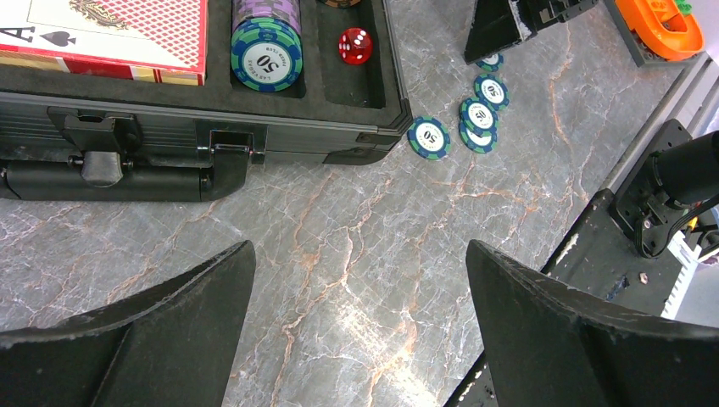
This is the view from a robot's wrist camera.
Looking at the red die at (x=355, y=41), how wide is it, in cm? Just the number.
2

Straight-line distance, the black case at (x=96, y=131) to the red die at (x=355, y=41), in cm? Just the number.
16

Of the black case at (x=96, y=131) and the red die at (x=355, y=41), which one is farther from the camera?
red die

